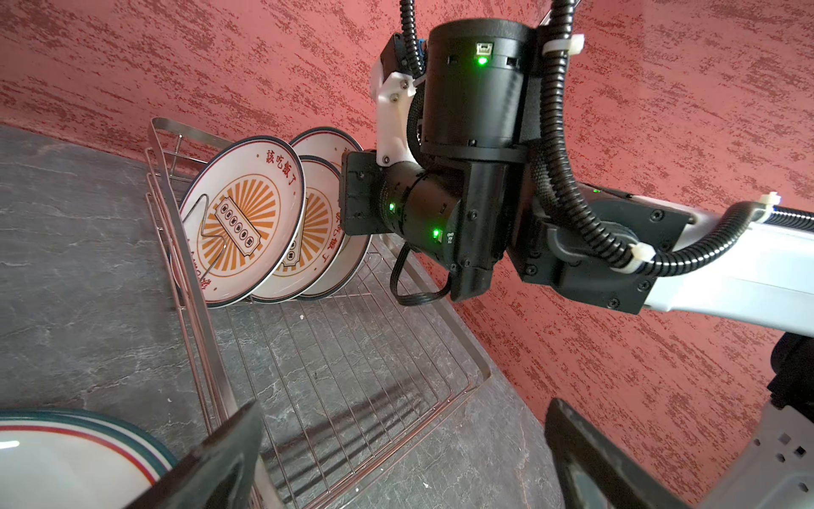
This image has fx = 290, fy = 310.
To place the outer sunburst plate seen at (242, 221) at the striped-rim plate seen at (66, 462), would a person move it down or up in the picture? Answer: down
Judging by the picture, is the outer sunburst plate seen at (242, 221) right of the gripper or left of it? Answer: left
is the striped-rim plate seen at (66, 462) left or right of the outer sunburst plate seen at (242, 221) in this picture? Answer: left
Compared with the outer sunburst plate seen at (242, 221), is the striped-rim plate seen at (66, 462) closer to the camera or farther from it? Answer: closer
